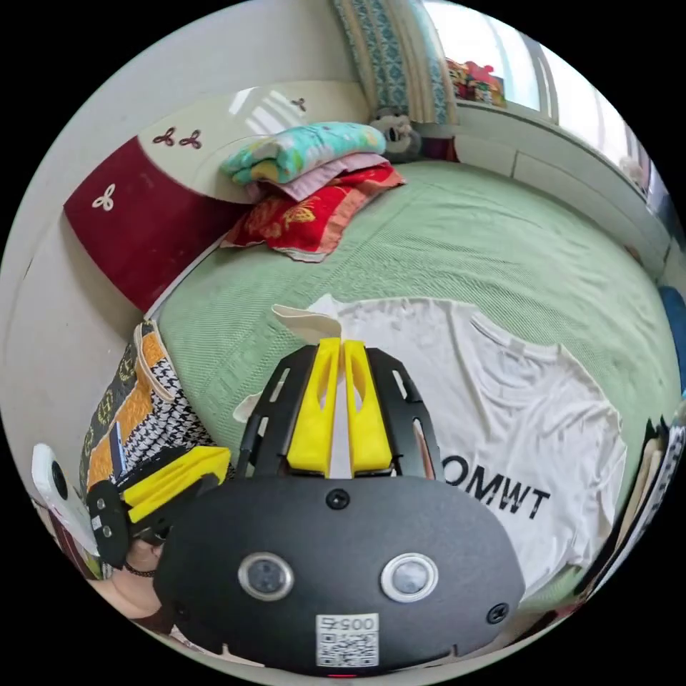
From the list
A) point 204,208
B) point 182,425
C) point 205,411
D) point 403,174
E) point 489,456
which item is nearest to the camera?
point 489,456

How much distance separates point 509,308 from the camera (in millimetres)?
293

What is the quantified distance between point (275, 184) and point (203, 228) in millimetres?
306

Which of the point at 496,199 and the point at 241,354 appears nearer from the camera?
the point at 241,354

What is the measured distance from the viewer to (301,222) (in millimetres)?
477

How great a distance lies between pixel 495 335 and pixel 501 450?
179 millimetres

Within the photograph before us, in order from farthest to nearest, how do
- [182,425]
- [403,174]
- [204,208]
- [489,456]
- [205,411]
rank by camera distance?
[403,174] > [204,208] > [182,425] > [205,411] > [489,456]

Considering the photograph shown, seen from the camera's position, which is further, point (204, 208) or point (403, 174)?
point (403, 174)

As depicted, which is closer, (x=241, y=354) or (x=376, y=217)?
(x=241, y=354)

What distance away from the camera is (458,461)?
214 mm

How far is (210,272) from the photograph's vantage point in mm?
557

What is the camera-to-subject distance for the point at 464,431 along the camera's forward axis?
22.8 centimetres

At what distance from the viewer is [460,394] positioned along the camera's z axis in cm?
24.9

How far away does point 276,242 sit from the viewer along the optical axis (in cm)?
52.5

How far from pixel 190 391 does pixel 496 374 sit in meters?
0.58

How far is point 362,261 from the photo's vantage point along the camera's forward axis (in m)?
0.44

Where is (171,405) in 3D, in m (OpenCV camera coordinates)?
(-0.419, 0.141, 0.363)

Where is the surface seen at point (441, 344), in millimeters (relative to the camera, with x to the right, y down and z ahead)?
(147, -4, 286)

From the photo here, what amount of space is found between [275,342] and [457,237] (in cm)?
50.4

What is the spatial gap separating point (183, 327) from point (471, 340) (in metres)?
0.67

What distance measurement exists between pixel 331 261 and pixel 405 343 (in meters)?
0.28

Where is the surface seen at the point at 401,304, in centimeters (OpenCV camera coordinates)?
(9.7, -7.3, 33.4)

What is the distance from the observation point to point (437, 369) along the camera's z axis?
27.1cm
